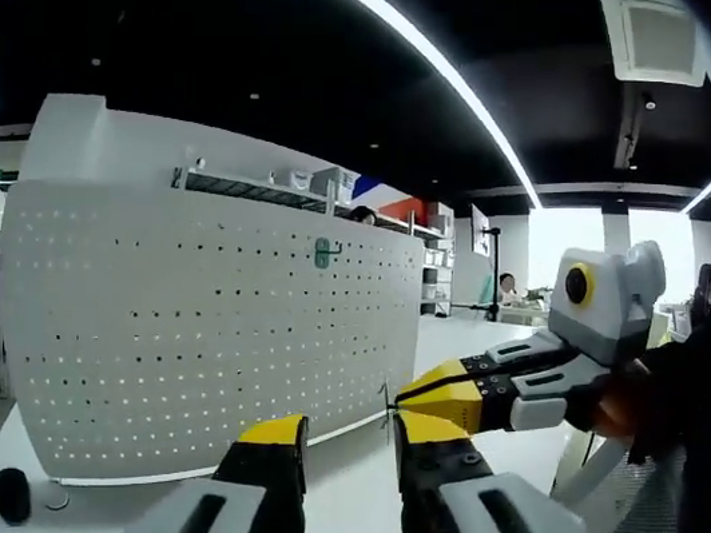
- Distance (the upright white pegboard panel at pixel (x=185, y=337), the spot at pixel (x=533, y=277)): 565.7 cm
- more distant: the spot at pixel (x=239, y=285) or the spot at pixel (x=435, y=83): the spot at pixel (x=435, y=83)
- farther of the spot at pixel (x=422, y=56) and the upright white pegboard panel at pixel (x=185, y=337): the spot at pixel (x=422, y=56)
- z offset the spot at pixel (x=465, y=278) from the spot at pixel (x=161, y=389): 500.4 cm
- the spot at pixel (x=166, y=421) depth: 24.6 cm
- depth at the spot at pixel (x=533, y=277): 463.5 cm
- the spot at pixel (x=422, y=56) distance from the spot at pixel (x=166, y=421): 232.4 cm
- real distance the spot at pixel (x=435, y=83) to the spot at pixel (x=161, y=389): 297.0 cm
